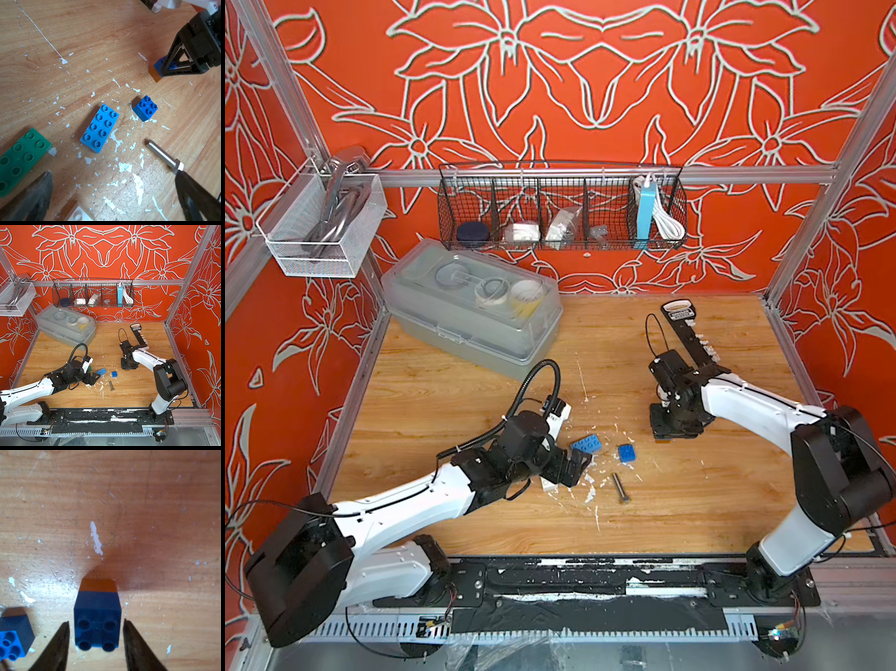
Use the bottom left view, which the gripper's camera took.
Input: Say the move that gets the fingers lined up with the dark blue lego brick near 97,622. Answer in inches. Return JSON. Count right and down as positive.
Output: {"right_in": 0.0, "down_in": -0.6}
